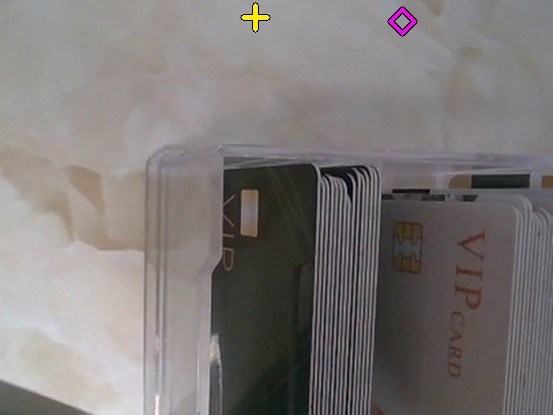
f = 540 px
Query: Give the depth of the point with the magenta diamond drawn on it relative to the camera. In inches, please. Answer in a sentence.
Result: The depth is 6.5 in.
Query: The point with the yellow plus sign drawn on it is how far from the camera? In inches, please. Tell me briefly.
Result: Estimated at 6.3 in.
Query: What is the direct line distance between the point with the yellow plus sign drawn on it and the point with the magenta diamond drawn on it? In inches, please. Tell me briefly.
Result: Roughly 1.8 in in a straight line.
